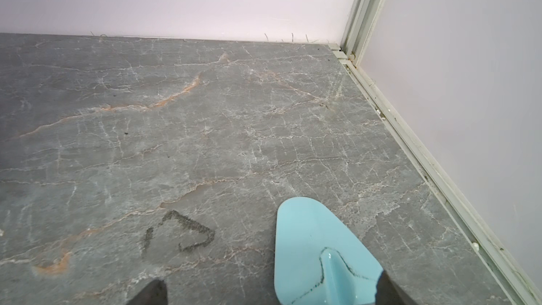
Does the direction the gripper faces take it within 3 centimeters of the pale blue trowel at [318, 257]? No
Is the pale blue trowel at [318, 257] beyond where the jaws end up after a 8.4 centimeters advance along their pointing direction? No
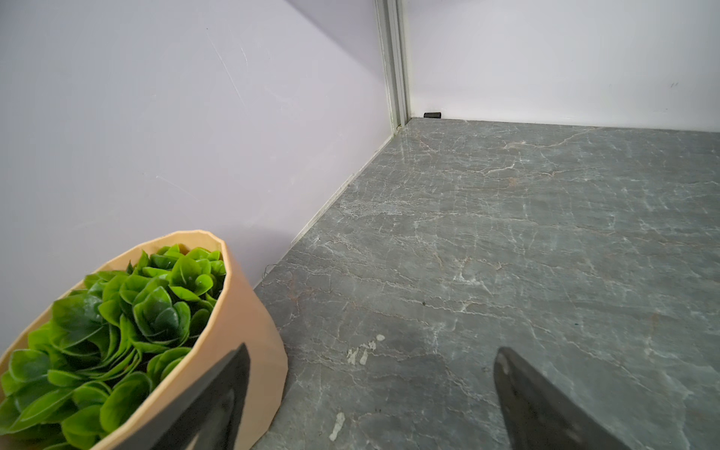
Is the plant pot at [249, 331] beyond where the jaws end up after a 3 centimeters advance along their pointing direction? Yes
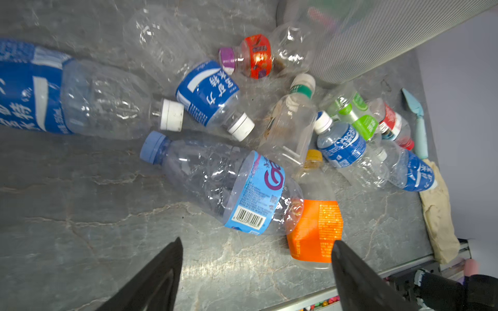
Is the light blue label at [253, 193] beyond where the jaws end up after a 5 centimeters advance along their pointing direction? Yes
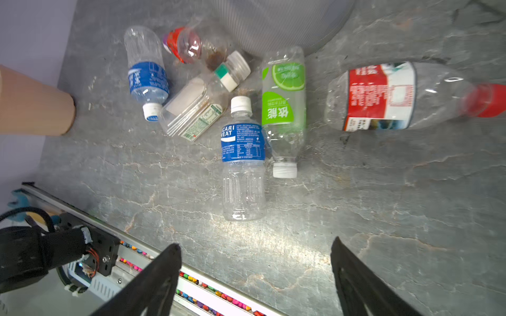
Is the Pocari bottle at [242, 153] beyond where the jaws end up after a 20 centimeters advance along their pointing direction? No
